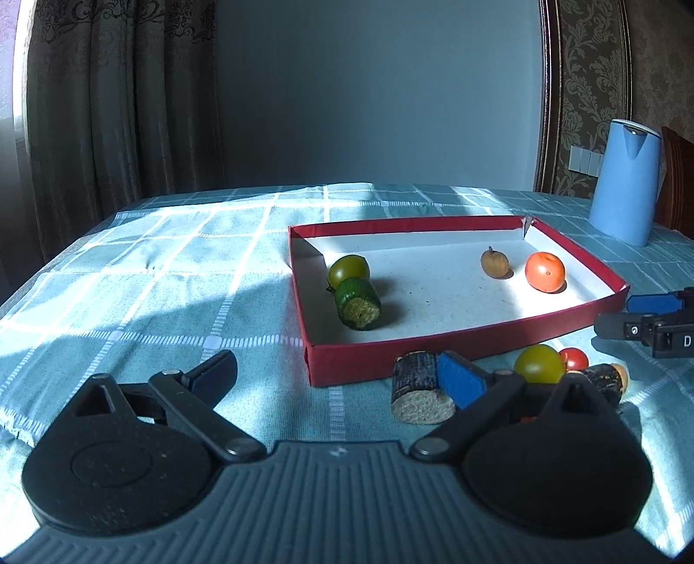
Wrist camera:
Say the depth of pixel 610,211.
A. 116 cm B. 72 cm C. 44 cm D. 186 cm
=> C
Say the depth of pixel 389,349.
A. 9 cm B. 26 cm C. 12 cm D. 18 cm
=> D
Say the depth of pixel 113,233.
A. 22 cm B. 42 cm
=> B
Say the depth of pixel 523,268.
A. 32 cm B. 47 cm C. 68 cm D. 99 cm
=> A
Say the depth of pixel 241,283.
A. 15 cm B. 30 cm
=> B
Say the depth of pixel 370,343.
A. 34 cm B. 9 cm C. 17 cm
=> C
